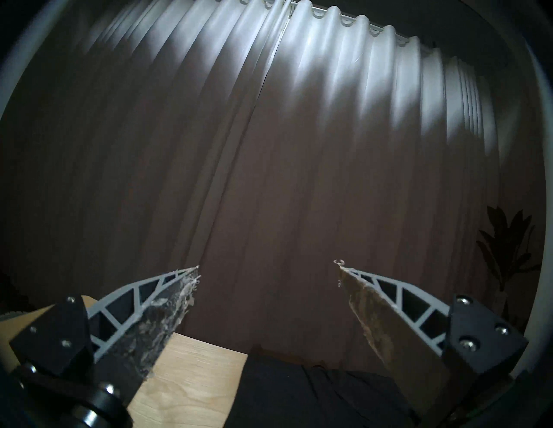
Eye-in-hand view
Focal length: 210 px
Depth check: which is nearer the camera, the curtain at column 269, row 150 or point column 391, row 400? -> Point column 391, row 400.
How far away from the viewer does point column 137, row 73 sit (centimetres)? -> 117.0 centimetres.
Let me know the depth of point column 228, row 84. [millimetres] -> 1188 millimetres.
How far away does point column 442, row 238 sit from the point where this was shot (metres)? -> 1.132 metres.
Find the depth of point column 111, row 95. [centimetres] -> 114.5 centimetres.
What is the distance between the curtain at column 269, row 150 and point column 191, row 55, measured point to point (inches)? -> 32.3 inches.
